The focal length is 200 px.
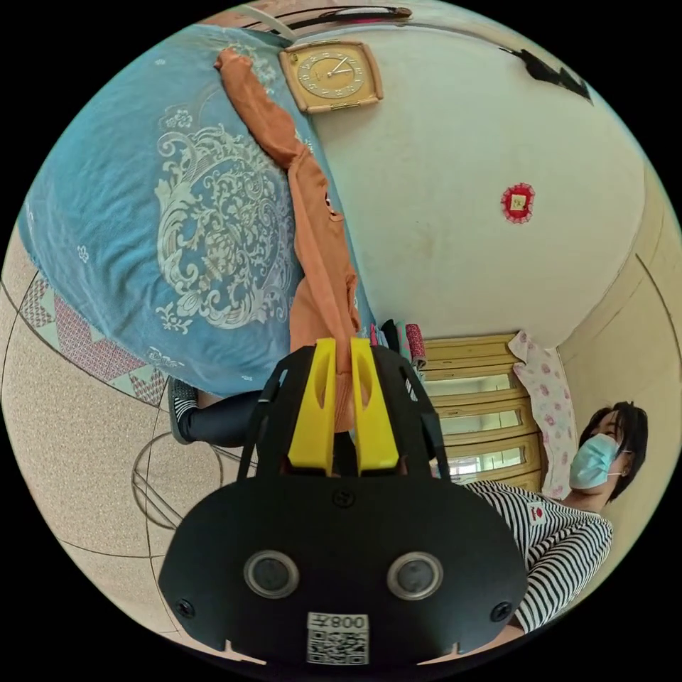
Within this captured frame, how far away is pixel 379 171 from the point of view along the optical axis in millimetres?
827

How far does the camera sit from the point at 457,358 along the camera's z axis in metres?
2.043

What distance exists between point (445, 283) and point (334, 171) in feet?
3.920

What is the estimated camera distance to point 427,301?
173.3 centimetres

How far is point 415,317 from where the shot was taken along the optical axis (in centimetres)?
196.2

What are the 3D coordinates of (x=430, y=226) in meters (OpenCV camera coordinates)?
(0.563, -0.790, 1.084)

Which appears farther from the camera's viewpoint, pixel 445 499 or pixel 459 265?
pixel 459 265

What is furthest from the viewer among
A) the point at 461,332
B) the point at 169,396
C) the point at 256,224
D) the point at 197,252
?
the point at 461,332

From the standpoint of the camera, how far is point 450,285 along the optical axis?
151.9 cm

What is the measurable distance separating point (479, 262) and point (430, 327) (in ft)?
3.125

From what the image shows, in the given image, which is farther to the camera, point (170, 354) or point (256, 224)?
point (256, 224)

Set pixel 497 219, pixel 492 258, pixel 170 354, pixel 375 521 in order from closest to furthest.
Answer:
pixel 375 521 < pixel 170 354 < pixel 497 219 < pixel 492 258

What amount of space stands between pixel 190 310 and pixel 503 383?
8.566 feet

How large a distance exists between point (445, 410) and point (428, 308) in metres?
1.072

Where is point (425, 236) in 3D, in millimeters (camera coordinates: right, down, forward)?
(552, -751, 1163)

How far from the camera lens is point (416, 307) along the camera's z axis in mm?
1821

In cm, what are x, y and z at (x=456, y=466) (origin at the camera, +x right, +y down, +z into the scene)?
(115.1, 120.9, 164.3)

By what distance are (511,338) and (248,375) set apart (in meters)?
2.737

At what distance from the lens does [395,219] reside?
1.088 metres

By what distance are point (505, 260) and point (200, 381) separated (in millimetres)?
1926

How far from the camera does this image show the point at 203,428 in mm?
476

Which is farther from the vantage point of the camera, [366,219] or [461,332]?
[461,332]

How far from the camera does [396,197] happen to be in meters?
0.956
